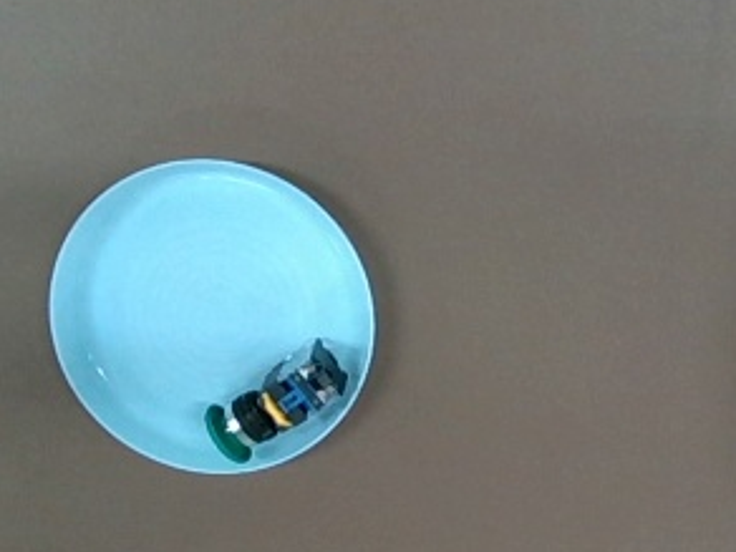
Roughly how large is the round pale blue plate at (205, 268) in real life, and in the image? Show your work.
True size ≈ 18.7 cm
Edge pixels: (51, 316), (374, 316)
Size in pixels = 374 - 51 = 323 px
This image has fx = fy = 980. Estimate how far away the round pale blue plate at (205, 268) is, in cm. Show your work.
Depth = focal length × true size / size in pixels = 980 × 18.7 / 323 = 56.7 cm
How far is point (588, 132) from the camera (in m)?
0.540
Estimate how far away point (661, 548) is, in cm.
60.0
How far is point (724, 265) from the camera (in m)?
0.556
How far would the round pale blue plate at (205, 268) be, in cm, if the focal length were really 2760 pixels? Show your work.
Depth = focal length × true size / size in pixels = 2760 × 18.7 / 323 = 159.8 cm
